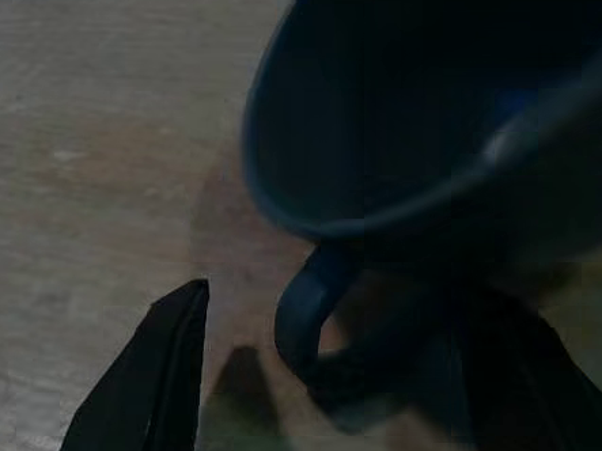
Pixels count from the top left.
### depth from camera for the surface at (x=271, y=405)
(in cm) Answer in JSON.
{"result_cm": 10.3}

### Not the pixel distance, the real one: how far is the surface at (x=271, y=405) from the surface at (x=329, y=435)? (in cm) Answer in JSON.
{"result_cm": 1.2}

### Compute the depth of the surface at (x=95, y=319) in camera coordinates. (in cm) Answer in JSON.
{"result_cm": 11.8}

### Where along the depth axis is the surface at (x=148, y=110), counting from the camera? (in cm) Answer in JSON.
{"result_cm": 17.6}

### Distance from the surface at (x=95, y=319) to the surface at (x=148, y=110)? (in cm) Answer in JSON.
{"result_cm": 8.3}

